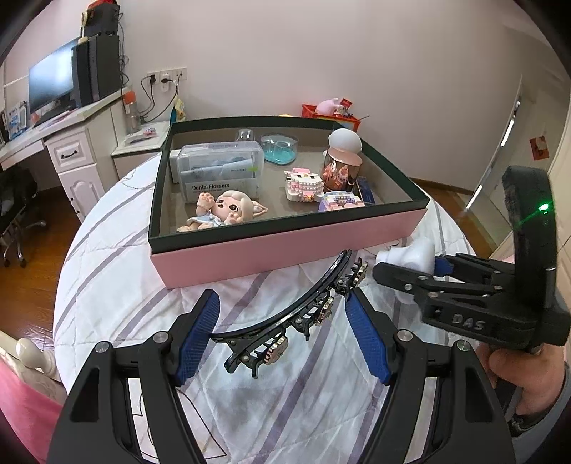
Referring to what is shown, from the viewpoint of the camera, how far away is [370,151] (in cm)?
28.7

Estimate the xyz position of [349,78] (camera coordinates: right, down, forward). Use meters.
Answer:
(0.457, -1.031, 1.125)

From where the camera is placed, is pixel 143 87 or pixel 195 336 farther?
pixel 143 87

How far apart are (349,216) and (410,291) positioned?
0.255 feet

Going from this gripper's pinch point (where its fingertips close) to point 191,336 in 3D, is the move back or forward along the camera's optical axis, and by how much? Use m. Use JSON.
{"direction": "back", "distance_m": 0.054}

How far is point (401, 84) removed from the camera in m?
1.158

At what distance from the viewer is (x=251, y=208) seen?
19.0cm

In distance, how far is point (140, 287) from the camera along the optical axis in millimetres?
154

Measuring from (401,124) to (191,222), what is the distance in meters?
1.862

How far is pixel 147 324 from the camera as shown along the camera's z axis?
0.439 feet

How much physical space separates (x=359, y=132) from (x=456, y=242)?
1453 millimetres

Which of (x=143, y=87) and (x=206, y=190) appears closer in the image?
(x=206, y=190)

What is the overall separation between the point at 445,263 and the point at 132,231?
308 mm

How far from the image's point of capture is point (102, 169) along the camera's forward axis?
2.550 ft

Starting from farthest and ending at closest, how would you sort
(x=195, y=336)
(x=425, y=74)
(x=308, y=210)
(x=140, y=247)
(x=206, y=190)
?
1. (x=425, y=74)
2. (x=308, y=210)
3. (x=206, y=190)
4. (x=140, y=247)
5. (x=195, y=336)

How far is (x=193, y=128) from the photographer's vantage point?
0.281 metres

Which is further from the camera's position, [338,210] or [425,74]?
[425,74]

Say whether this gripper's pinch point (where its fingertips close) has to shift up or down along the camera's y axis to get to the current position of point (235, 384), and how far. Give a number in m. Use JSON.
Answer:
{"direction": "down", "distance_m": 0.063}

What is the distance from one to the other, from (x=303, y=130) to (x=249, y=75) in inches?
41.34

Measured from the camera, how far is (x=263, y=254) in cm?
16.9

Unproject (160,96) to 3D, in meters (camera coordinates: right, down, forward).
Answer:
(-0.718, -0.830, 0.979)

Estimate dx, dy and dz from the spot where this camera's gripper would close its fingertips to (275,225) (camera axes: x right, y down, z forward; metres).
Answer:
(-0.003, -0.041, 0.022)

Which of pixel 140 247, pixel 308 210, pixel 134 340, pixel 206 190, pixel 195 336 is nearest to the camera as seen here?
pixel 195 336

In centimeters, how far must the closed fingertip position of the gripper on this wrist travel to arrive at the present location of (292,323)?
3.1

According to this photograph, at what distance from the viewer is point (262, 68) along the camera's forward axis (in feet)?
3.330

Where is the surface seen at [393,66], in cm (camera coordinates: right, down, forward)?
(79.9, -119.1, 105.0)

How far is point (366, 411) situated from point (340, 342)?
61 mm
